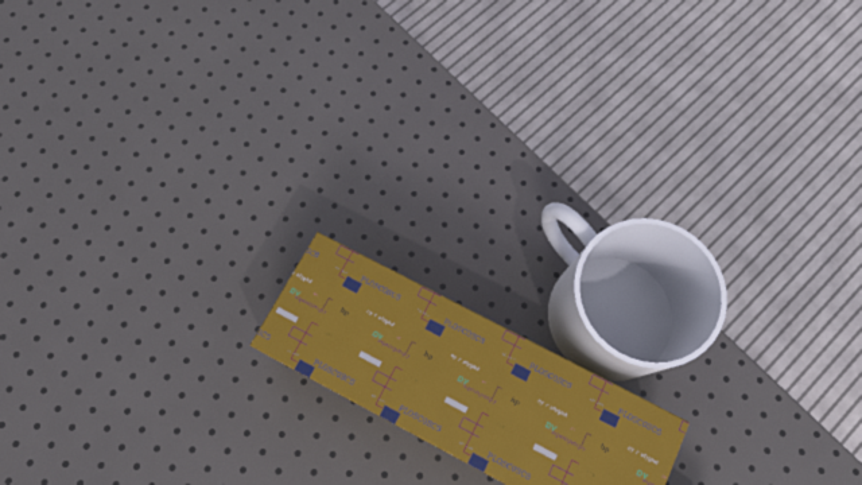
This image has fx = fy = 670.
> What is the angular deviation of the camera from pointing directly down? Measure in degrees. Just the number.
16
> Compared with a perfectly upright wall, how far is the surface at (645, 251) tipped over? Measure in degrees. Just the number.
0
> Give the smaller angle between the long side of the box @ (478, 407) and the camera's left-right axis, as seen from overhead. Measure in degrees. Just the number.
27
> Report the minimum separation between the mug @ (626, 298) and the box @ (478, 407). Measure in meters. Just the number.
0.010
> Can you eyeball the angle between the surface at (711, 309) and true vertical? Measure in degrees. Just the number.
0
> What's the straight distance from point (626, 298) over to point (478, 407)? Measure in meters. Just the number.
0.143
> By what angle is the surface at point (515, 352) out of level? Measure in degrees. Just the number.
0
